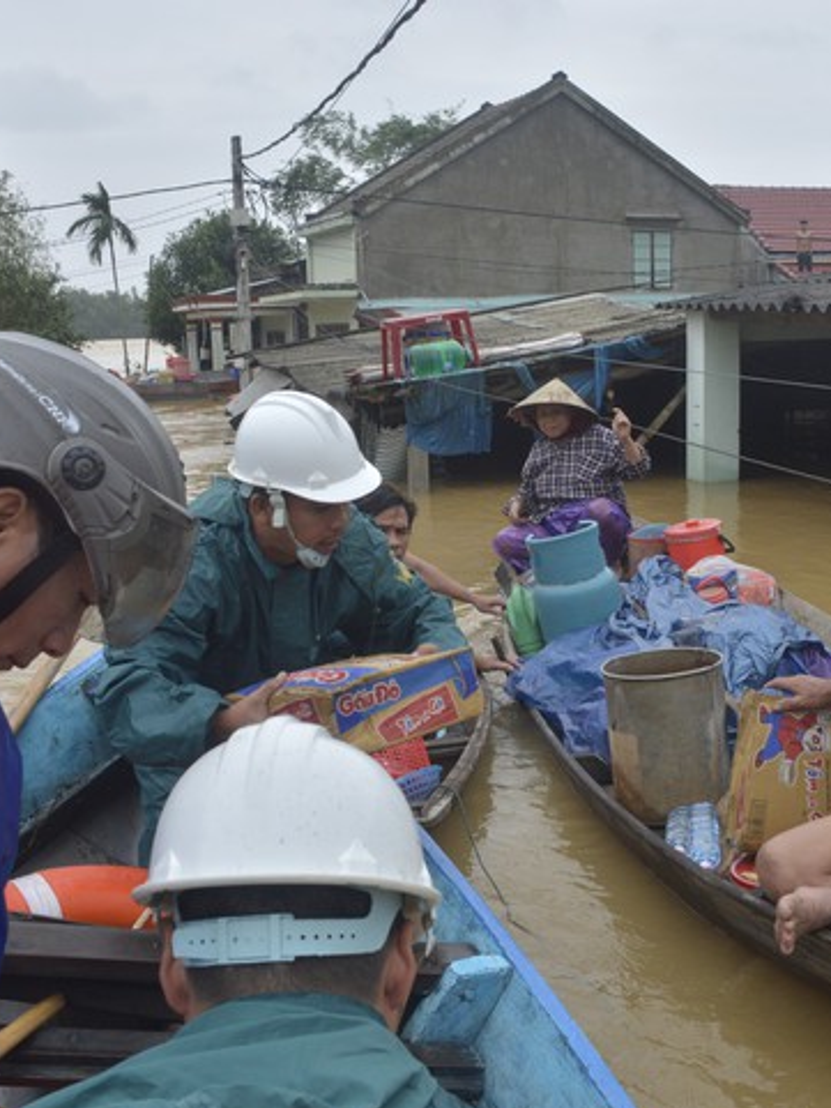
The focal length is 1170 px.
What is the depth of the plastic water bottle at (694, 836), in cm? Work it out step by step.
Edges: (705, 801), (706, 870)
Physical size ≈ 26.9 cm
Size in the image = √((706 - 705)² + (870 - 801)²) = 69 px
Depth = focal length · physical size / size in the image = 1170 · 26.9 / 69 = 456.1 cm
